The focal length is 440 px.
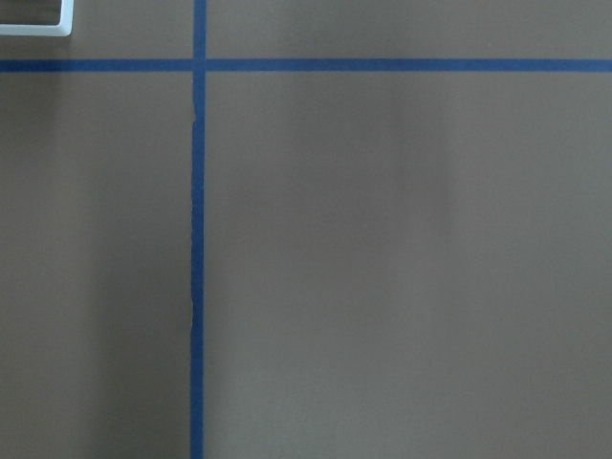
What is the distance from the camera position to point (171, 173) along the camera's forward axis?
339 mm

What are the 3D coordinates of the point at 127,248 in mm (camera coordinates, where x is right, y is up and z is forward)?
(-137, -15, 337)

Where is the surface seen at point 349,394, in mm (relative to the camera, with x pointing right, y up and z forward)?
(32, -126, 335)

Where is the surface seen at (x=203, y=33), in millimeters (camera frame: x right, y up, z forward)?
(-81, 151, 344)

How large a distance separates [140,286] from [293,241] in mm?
121

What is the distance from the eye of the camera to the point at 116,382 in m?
0.333

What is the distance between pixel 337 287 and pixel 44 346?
0.226 metres

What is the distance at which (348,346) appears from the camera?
0.336m

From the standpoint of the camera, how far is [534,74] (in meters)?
0.346

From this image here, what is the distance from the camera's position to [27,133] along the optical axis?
0.339m

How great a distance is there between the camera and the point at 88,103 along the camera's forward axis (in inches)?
13.40

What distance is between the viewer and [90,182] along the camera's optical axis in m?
0.338

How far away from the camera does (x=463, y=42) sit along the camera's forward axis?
1.135ft

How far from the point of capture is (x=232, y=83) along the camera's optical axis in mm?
343

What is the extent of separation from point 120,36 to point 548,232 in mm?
365

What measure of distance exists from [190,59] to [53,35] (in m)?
0.109

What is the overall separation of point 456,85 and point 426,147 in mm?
54

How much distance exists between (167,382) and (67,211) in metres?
0.151
